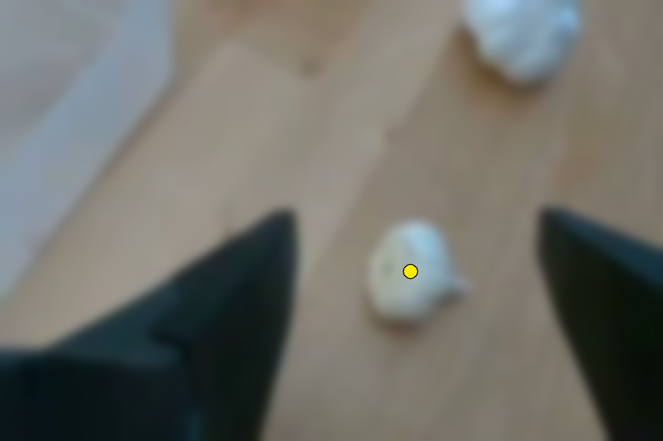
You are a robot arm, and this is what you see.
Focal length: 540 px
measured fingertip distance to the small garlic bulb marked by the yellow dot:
8.7 centimeters
